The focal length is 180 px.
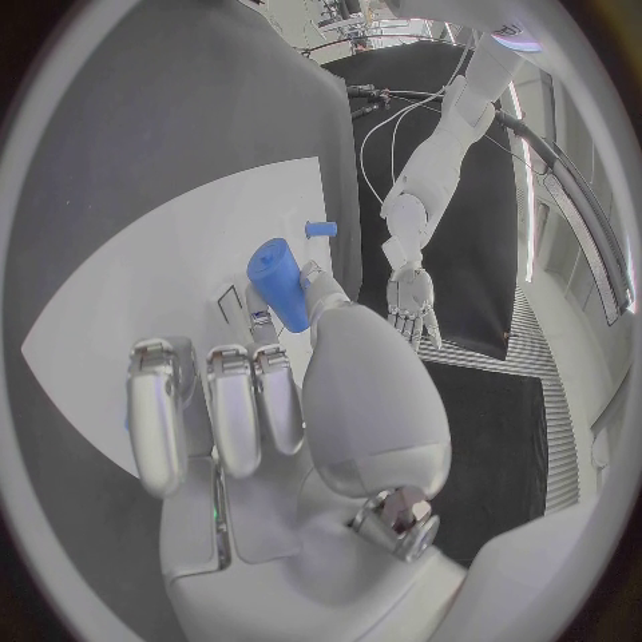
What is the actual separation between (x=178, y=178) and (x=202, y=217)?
0.031 metres

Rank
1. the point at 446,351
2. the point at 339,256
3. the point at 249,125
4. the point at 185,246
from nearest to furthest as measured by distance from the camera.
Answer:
the point at 185,246
the point at 249,125
the point at 339,256
the point at 446,351

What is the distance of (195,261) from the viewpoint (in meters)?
0.115

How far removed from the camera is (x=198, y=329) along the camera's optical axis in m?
0.121

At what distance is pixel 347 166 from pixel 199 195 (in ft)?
1.723

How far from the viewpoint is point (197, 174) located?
0.105 meters

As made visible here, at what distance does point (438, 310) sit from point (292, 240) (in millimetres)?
994

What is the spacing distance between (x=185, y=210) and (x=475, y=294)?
46.42 inches

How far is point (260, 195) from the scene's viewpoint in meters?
0.170

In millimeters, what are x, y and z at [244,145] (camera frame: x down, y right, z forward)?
(-142, -72, 141)

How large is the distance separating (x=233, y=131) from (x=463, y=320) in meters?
1.216

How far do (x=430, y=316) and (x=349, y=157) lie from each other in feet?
1.622

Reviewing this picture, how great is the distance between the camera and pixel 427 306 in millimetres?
305

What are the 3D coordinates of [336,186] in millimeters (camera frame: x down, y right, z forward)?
(-267, 52, 402)

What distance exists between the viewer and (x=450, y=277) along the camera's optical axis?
0.774 m

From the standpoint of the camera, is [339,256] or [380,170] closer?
[339,256]

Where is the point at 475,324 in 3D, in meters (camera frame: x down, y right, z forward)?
(0.021, 0.969, 0.836)

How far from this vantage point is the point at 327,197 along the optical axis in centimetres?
34.8

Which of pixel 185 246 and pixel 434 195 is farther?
pixel 434 195

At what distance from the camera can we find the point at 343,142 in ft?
1.423

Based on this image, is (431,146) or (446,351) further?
(446,351)

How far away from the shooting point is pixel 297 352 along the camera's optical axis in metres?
0.273

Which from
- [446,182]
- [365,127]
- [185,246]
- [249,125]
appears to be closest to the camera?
[185,246]
